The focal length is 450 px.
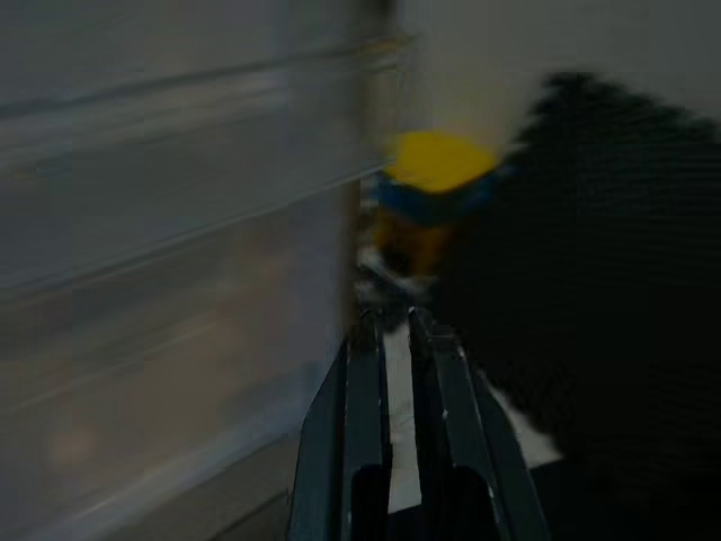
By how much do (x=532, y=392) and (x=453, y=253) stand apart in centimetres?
32.7

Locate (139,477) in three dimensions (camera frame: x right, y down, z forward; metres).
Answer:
(-0.219, 0.200, 0.442)

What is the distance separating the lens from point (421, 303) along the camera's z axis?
1.023 metres

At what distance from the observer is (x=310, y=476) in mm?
70

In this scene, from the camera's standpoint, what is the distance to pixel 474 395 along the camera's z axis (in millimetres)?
79

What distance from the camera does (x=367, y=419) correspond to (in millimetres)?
76

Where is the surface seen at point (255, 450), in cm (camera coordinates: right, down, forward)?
(-11.8, 19.5, 49.8)

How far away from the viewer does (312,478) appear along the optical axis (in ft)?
0.227

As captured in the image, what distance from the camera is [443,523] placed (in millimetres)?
73

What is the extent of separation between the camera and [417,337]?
0.095 meters

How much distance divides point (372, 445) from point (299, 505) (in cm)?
1.4

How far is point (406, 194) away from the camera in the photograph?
3.130ft

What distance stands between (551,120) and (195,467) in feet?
2.740

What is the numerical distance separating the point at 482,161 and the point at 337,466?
100.2cm

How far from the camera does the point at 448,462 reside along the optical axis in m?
0.070

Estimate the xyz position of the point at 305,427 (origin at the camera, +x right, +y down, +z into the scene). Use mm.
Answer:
(-10, 26, 76)

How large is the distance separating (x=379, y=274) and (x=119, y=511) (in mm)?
746
